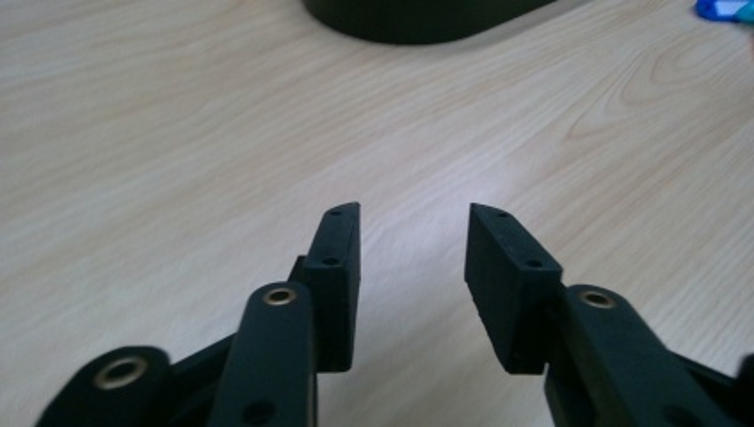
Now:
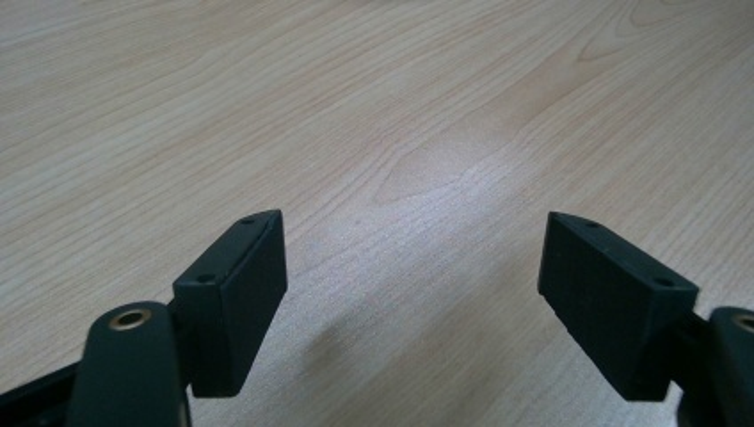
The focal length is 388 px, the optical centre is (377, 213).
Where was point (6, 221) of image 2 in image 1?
out of view
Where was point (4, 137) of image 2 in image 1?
[3, 182]
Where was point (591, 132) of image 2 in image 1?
[573, 216]
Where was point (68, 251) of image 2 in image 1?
[52, 310]
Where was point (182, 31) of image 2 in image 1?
[186, 79]
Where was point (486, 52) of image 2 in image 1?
[478, 122]
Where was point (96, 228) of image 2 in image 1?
[83, 286]
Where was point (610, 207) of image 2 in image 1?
hidden
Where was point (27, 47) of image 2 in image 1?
[36, 87]
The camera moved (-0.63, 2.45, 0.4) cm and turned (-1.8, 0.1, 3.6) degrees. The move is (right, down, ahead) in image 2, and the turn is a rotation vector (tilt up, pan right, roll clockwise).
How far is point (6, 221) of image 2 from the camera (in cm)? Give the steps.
Same point in image 1: out of view, so can't triangulate
Estimated depth ≈ 14.3 cm
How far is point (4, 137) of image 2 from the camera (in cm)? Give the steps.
Same point in image 1: (3, 182)
Lens distortion: small
With the camera's turn undone = (3, 182) rotated by (1.8, -0.1, -3.6) degrees = (-1, 193)
Shift in y = 193 - 137 = 56 px
Pixels from centre = 193 - 213 = -20 px
Depth = (focal length * move down - pixels from centre * move ahead) / shift = (388 * 2.45 - (-20) * 0.4) / 56 = (950.6 - (-8)) / 56 = 958.6 / 56 = 17.1 cm
